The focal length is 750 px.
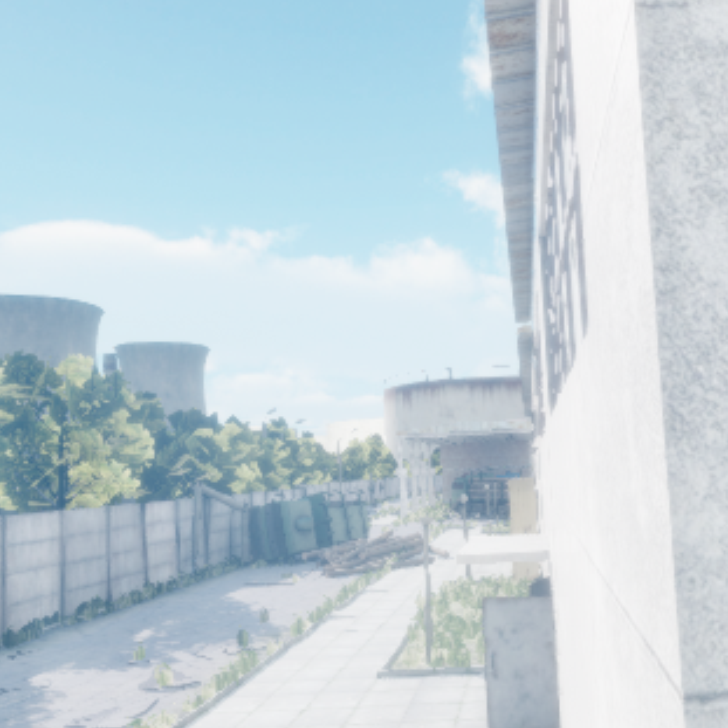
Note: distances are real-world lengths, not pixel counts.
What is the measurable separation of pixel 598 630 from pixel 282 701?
13.6 metres

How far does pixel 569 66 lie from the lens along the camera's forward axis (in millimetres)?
4032

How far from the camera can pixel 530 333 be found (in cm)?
1985

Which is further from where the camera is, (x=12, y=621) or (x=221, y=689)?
(x=12, y=621)

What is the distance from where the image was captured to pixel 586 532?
345 centimetres

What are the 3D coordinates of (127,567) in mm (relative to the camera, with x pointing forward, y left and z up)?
(32253, 9177, -8370)

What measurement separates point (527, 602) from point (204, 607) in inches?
738

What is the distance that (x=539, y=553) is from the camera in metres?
11.4

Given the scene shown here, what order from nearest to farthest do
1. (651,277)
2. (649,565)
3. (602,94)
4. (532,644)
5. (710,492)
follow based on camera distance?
(710,492), (651,277), (649,565), (602,94), (532,644)

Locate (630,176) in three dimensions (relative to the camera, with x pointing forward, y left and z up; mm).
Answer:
(1590, -593, 410)

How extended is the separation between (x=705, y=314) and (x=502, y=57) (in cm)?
587

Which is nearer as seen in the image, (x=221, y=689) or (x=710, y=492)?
(x=710, y=492)

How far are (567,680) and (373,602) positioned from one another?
19.7 meters

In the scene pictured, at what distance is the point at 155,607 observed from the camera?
2890 centimetres

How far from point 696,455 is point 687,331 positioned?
9.3 inches

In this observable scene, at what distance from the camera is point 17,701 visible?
17279 mm

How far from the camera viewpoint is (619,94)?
1.71 m

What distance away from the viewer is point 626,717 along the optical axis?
7.10 feet

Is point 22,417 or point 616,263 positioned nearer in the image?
point 616,263

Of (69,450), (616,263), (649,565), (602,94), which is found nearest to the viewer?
(649,565)

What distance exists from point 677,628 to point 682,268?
681mm

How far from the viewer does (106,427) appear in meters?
34.9

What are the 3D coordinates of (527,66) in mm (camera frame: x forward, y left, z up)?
(6757, -1526, 2666)
